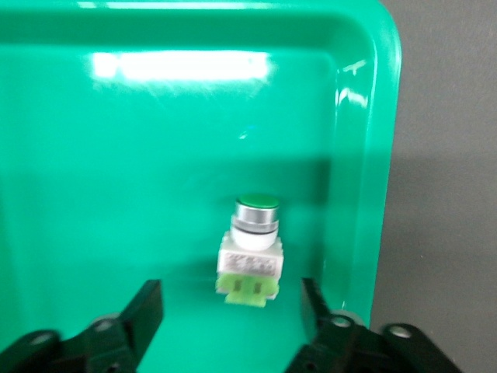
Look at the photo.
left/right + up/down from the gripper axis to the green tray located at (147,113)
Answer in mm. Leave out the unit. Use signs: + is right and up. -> (-52, +107)
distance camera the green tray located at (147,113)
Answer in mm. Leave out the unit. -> 181
